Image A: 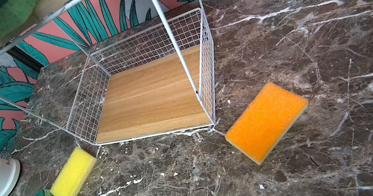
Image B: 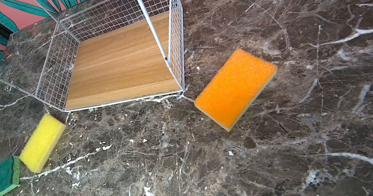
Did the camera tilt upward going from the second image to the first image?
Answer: yes
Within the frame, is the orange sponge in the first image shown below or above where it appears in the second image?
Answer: below
